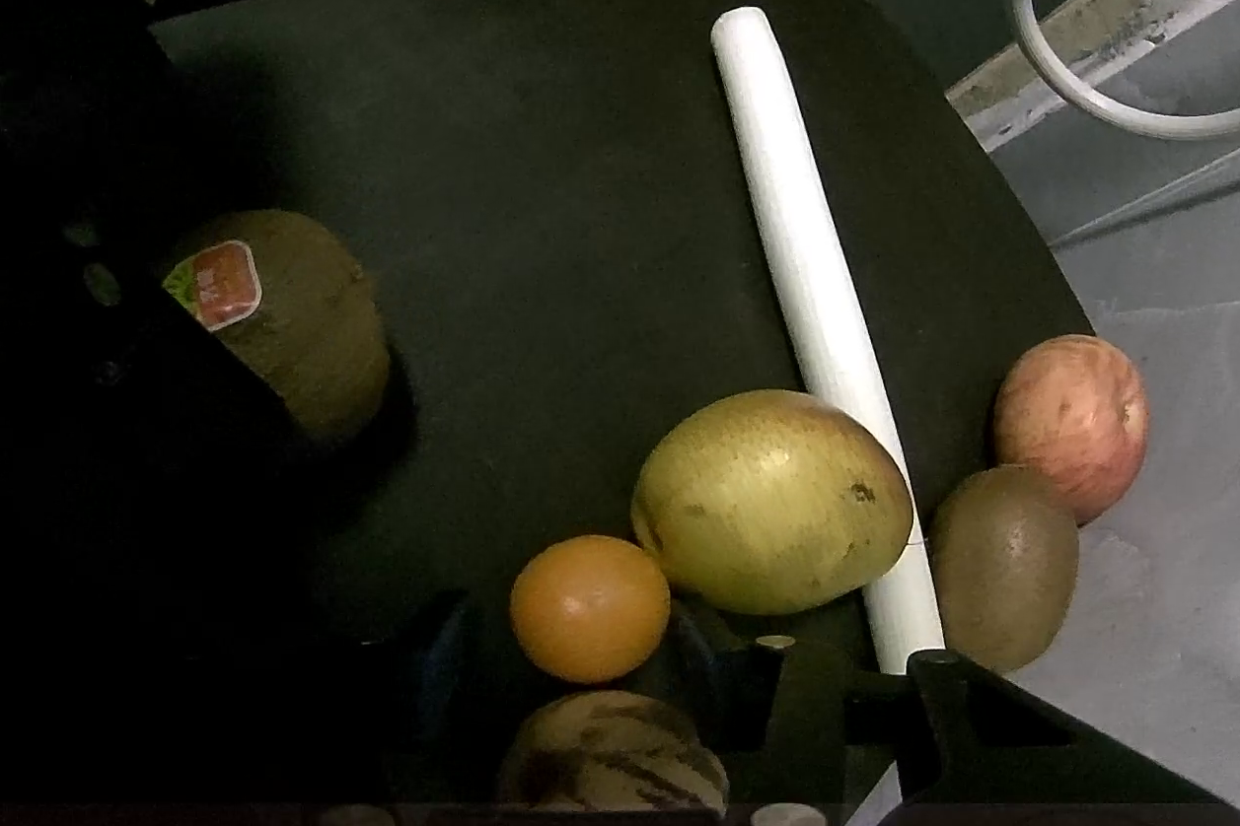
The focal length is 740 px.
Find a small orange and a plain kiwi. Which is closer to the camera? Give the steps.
Small orange: pixel (589, 607), depth ~ 15.3 cm
Plain kiwi: pixel (1005, 562), depth ~ 18.8 cm
Compare the depths: 15.3 < 18.8
Answer: small orange
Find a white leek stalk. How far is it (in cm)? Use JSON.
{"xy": [813, 306], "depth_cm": 20.3}
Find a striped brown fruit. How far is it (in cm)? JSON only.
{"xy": [616, 751], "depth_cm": 13.7}
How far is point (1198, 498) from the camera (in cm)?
18.6
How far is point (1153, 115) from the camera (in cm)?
32.1
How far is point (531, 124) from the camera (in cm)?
20.6
